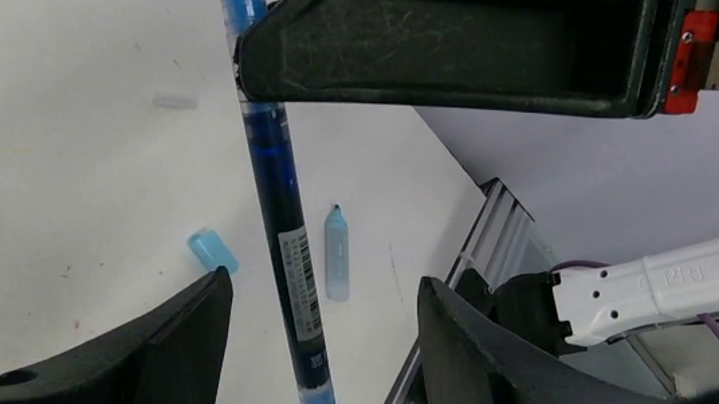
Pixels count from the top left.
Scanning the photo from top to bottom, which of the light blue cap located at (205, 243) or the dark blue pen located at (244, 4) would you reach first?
the dark blue pen
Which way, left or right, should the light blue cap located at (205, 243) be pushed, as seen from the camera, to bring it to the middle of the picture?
right
